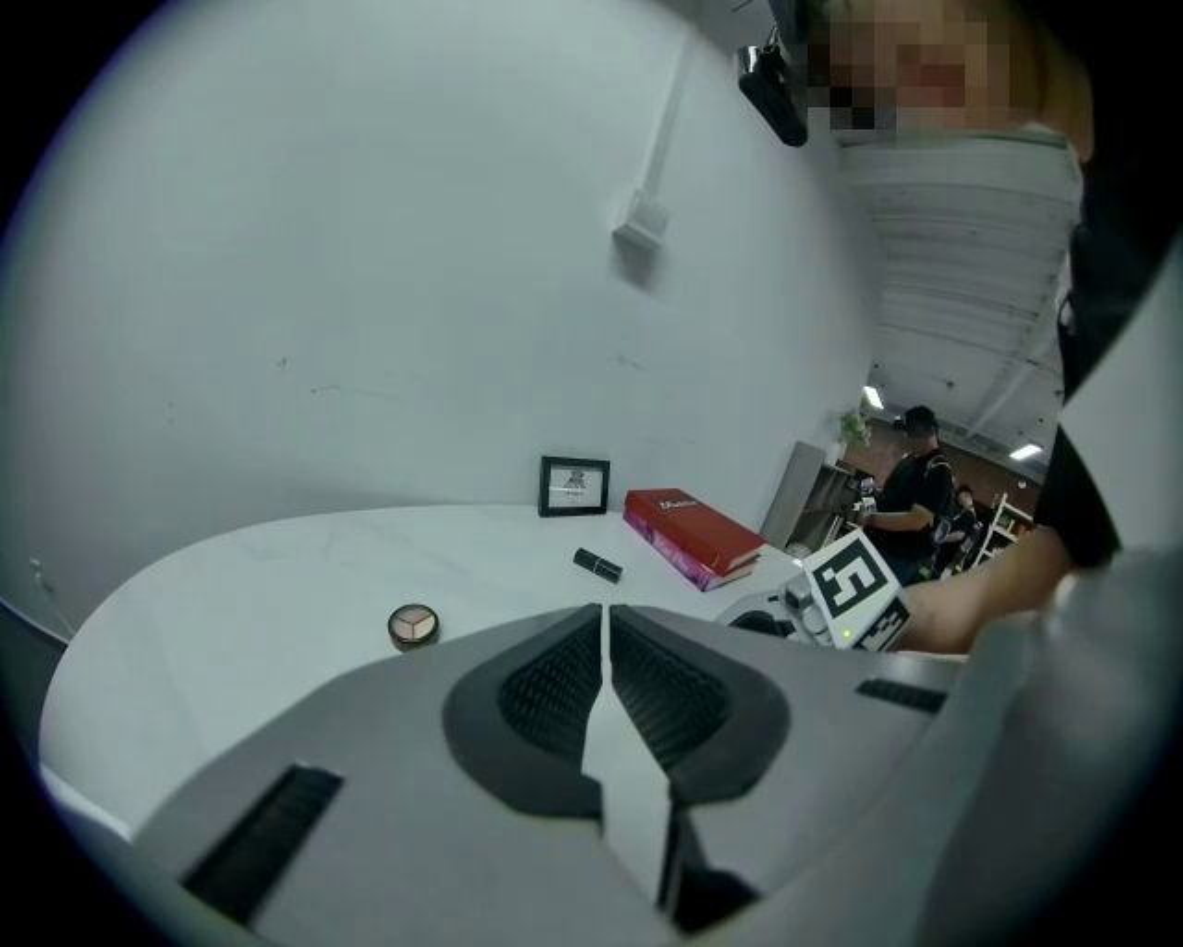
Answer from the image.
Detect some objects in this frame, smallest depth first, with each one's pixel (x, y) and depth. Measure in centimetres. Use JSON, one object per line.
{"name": "round makeup compact", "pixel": [411, 627], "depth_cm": 21.6}
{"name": "black lipstick tube", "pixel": [583, 557], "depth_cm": 40.6}
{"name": "red book", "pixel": [707, 535], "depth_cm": 45.6}

